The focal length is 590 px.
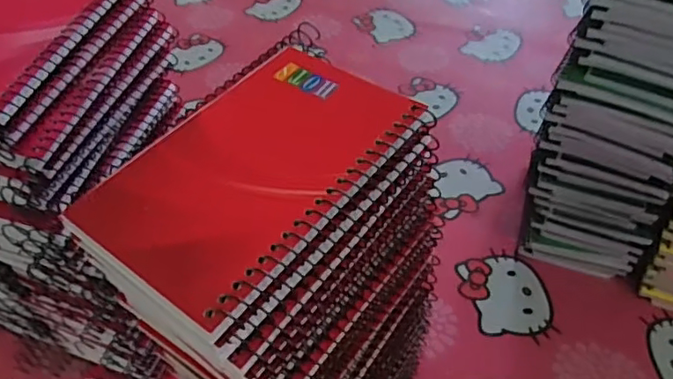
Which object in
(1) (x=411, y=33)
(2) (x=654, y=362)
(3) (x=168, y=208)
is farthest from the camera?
(1) (x=411, y=33)

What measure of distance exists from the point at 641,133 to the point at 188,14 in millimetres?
664

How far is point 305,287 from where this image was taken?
222 mm

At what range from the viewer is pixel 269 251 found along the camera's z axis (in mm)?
207

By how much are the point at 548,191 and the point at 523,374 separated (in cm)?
14.6

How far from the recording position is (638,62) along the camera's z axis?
37.7 cm

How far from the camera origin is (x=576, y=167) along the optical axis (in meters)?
0.46

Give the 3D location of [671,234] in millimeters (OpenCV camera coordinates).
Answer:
(260, 35, 456)

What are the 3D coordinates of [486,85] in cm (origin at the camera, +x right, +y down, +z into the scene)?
(18.1, -12.6, 70.6)

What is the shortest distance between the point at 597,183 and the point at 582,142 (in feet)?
0.15

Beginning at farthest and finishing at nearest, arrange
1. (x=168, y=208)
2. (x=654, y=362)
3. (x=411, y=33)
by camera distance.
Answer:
(x=411, y=33) > (x=654, y=362) > (x=168, y=208)

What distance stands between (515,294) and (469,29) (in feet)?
1.37

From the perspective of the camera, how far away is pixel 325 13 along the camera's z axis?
2.705ft

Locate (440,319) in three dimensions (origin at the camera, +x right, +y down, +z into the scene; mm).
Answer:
(88, 110, 498)

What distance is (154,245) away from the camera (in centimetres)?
21.1

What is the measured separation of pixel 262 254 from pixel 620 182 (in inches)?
13.45

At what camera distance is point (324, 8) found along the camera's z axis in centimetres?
83.4

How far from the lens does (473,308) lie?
50.4 centimetres

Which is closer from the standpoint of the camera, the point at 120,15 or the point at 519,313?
the point at 120,15

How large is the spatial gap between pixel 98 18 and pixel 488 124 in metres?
0.45

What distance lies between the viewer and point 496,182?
59.8 cm

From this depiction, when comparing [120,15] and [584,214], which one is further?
[584,214]
